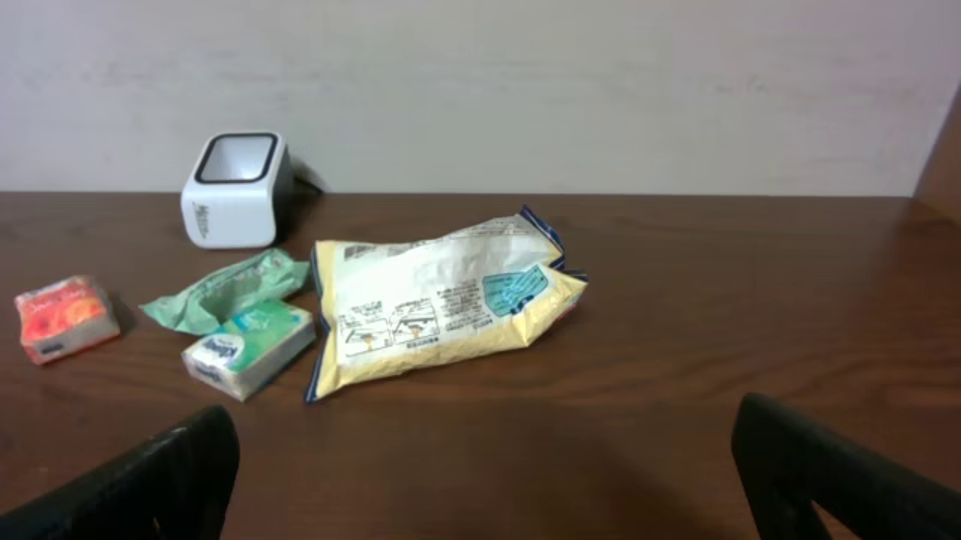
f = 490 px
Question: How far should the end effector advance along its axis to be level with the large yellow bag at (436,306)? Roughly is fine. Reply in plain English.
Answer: In the gripper's forward direction, the gap from the tips to the large yellow bag at (436,306) measures 22 cm.

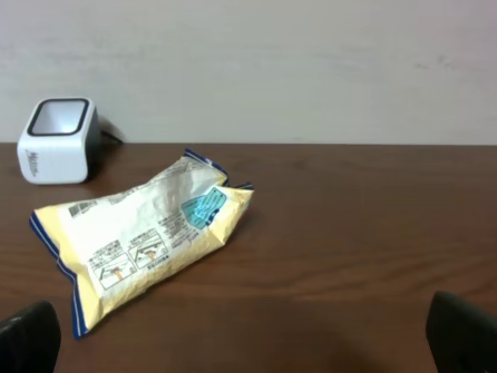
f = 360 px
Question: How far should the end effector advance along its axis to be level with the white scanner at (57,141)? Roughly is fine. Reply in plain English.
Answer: In the gripper's forward direction, the gap from the tips to the white scanner at (57,141) measures 38 cm.

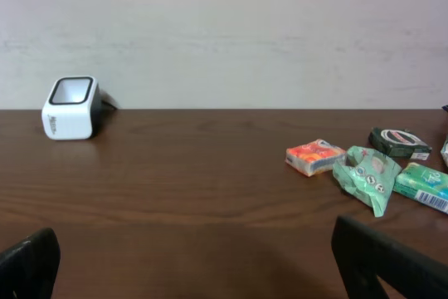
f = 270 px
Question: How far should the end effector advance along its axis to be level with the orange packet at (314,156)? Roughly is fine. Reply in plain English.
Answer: In the gripper's forward direction, the gap from the tips to the orange packet at (314,156) measures 28 cm.

